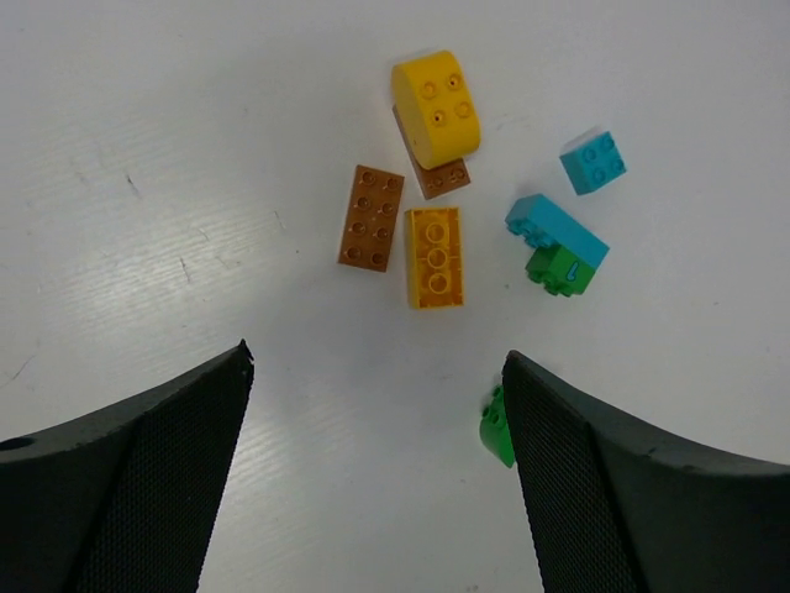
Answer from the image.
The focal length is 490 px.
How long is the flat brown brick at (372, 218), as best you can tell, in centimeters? about 6.2 centimeters
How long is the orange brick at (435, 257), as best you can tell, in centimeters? about 6.4 centimeters
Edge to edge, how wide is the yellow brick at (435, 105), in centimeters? about 4.7 centimeters
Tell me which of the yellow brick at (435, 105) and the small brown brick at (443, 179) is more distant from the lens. the small brown brick
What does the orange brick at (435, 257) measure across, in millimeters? about 35 millimeters
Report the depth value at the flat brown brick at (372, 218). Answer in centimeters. about 30.8 centimeters
